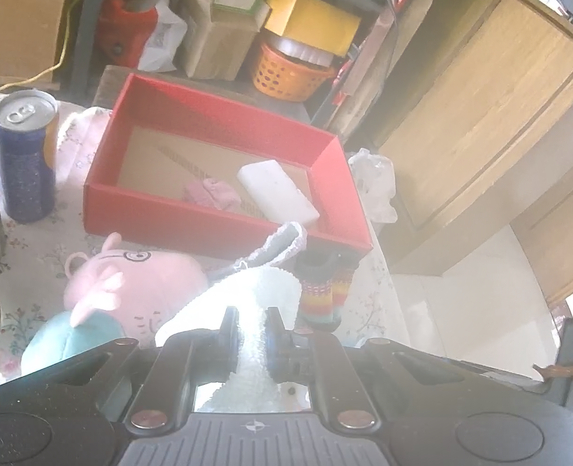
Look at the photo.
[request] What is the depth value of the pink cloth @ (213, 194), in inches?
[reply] approx. 12.8 inches
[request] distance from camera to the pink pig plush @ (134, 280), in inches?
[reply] approx. 8.5 inches
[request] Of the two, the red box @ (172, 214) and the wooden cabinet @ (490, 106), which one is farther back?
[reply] the wooden cabinet
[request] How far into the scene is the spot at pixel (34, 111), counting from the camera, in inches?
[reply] approx. 7.8 inches
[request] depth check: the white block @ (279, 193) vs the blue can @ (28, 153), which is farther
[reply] the white block
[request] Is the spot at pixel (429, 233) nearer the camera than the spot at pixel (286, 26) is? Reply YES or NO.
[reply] NO
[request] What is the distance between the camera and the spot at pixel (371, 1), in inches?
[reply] approx. 22.5 inches
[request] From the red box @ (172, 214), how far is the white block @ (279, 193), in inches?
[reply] approx. 6.3 inches
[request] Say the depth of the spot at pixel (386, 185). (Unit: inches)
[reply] approx. 29.6 inches
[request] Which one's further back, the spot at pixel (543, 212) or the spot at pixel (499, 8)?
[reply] the spot at pixel (543, 212)
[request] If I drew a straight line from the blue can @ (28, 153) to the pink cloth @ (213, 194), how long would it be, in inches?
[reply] approx. 6.9 inches
